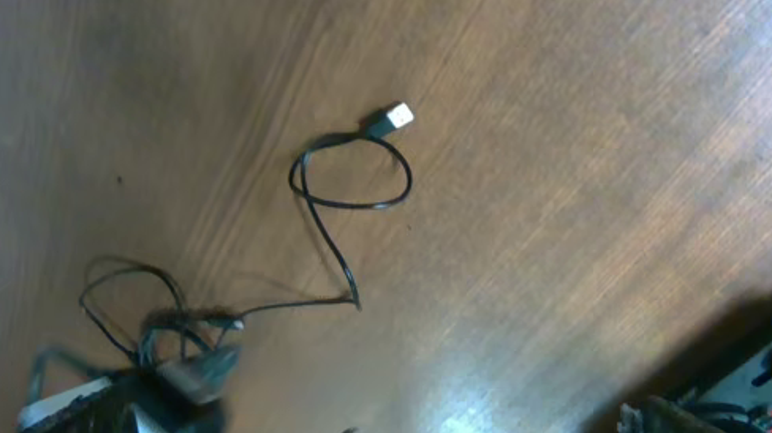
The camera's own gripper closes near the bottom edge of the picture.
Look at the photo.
Q: What is the projected distance from the fingertips to the coil at (187,326) along the approach direction? In cm, please.
A: 31.5 centimeters
Q: How far does the coil at (187,326) sit to either side of the jaws? In cm, please.
A: left by 18.3 centimeters
